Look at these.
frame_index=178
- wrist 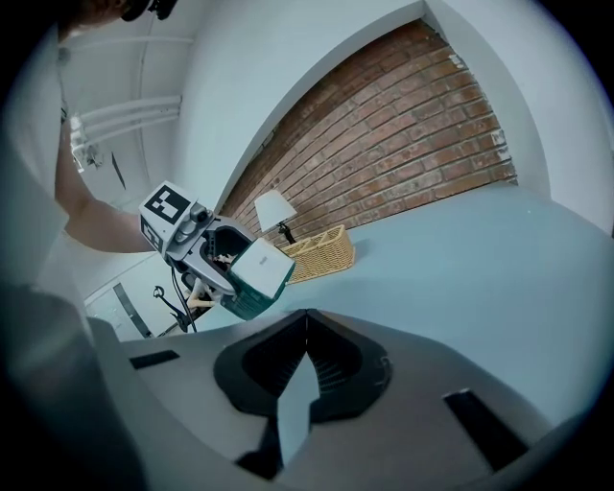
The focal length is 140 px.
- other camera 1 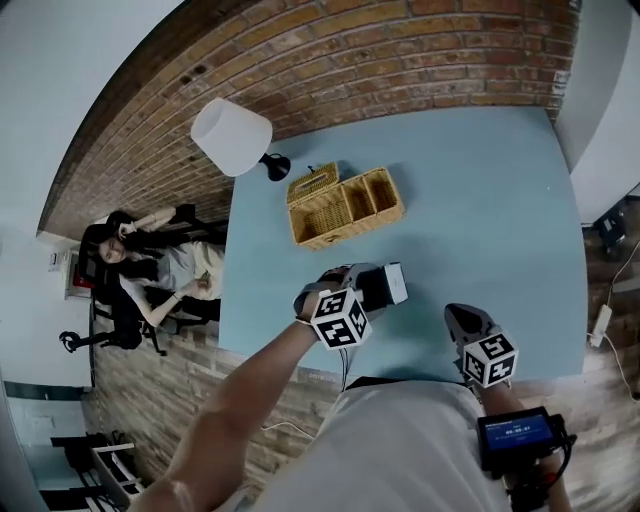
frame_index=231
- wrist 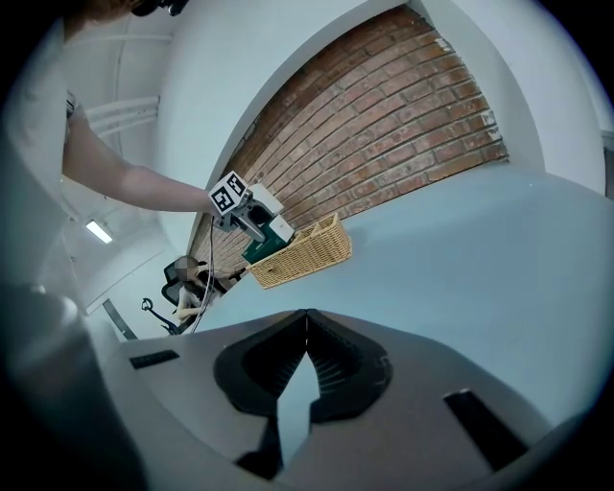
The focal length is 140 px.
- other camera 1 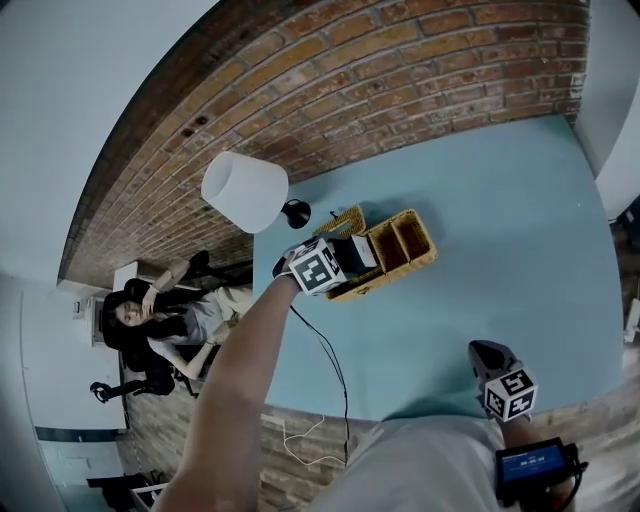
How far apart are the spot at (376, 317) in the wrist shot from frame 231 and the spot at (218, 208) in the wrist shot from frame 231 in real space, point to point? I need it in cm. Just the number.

40.4

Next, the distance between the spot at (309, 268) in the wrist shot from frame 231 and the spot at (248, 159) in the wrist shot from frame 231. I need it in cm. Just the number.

78.2

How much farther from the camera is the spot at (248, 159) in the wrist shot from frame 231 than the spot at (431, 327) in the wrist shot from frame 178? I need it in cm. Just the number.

63.8

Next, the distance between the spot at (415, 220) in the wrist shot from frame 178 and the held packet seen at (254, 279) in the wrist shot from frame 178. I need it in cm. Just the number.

49.2

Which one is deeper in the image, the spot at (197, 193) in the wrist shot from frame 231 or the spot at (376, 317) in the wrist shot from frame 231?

spot at (197, 193) in the wrist shot from frame 231

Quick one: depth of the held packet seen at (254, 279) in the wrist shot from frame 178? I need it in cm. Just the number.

18.6

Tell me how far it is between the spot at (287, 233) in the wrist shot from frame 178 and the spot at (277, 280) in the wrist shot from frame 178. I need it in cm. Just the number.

60.9

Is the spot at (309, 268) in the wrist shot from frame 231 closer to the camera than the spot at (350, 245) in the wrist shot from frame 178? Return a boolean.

true

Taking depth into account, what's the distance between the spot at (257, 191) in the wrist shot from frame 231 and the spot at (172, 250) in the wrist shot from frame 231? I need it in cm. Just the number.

369.3

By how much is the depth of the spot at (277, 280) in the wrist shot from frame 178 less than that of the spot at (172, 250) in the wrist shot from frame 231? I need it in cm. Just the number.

254.4

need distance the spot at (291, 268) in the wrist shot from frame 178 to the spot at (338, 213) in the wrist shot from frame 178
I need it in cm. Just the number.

56.6

